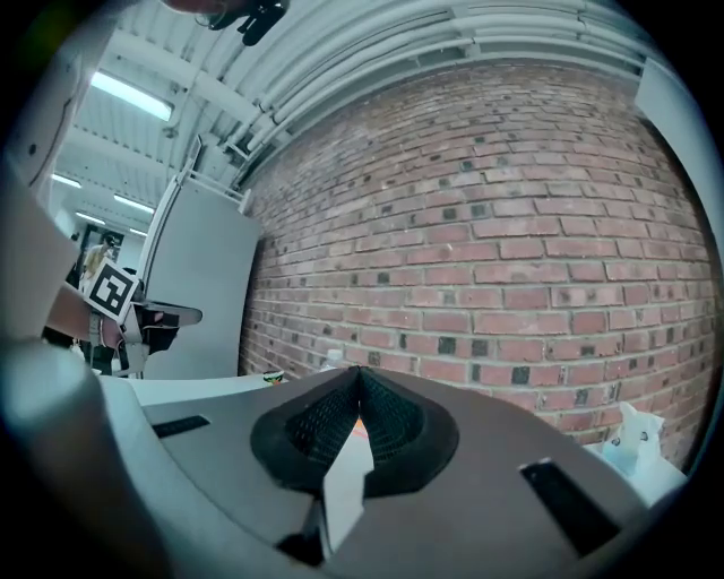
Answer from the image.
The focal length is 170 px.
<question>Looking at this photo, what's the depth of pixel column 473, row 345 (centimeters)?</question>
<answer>Looks like 34.1 centimeters.</answer>
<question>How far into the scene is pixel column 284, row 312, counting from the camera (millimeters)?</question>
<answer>I'd estimate 724 millimeters.</answer>
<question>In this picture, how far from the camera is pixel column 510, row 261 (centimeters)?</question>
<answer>About 32.5 centimeters.</answer>
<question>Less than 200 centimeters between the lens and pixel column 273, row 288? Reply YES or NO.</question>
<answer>YES.</answer>
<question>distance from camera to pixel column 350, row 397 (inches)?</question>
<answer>Around 3.7 inches.</answer>
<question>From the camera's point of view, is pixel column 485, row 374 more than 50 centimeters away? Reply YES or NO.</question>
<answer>NO.</answer>
